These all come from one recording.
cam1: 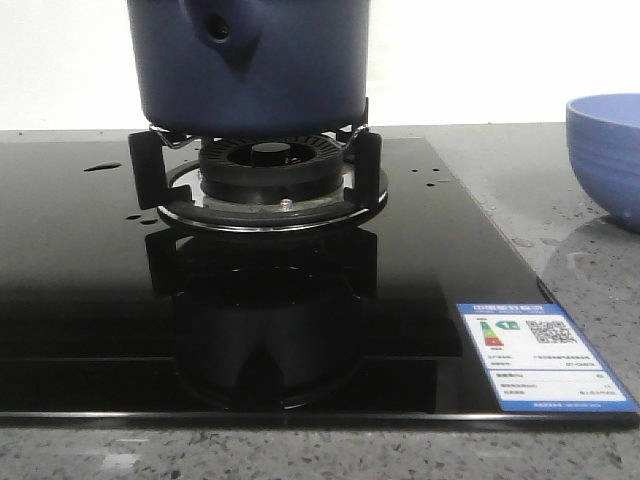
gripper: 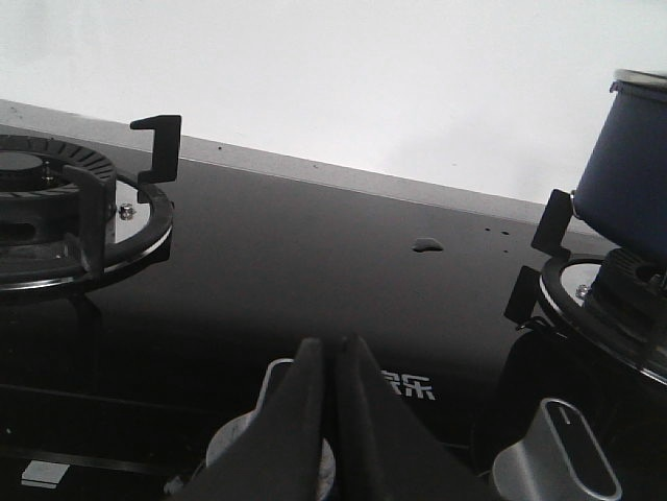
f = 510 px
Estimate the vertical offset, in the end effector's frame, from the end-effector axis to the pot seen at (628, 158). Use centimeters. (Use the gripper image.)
0.4 cm up.
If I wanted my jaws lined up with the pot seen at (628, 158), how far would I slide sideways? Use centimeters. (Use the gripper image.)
17.8 cm to the right.
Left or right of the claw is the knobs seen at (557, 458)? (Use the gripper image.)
Right.
